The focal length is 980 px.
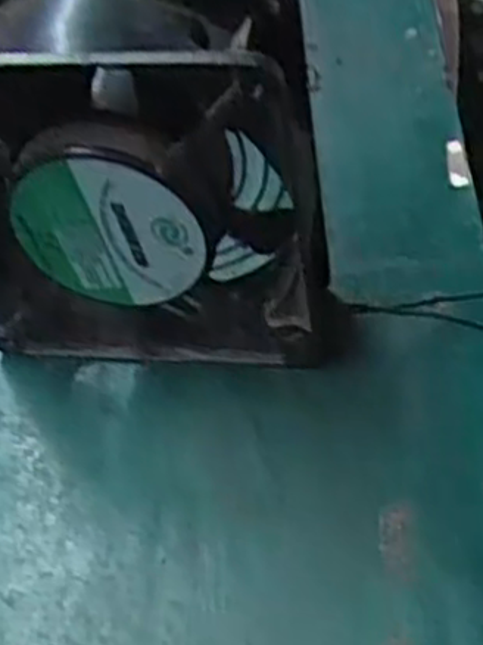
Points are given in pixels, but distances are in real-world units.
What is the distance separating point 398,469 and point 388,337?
0.048 metres

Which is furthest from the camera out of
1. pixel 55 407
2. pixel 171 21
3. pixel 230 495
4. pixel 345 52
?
pixel 345 52

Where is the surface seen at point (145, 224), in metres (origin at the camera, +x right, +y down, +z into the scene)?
(-0.028, -0.028, 0.298)

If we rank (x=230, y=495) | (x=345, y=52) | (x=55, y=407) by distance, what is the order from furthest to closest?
(x=345, y=52) > (x=55, y=407) > (x=230, y=495)

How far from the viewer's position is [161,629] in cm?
28.2

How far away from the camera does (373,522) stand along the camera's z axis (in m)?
0.297

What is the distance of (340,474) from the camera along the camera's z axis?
31.1 cm

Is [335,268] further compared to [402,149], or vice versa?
[402,149]

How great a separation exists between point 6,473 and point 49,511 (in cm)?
2.3

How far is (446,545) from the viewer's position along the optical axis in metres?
0.288

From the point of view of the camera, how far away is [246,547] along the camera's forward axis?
0.975ft

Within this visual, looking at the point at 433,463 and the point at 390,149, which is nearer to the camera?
the point at 433,463

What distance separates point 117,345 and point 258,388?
54 mm

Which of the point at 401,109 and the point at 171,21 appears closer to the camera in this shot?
the point at 171,21

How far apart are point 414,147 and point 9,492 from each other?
0.215 metres

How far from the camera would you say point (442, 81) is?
1.422 ft

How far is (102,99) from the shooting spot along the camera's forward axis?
291 mm

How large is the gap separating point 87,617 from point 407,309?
5.81 inches

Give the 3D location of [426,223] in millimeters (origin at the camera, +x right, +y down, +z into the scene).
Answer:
(71, -38, 383)

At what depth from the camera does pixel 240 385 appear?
33.7 centimetres

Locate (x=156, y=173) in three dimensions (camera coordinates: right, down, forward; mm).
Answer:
(-23, -41, 283)

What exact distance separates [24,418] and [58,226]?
0.074m

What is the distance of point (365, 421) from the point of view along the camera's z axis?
324 millimetres
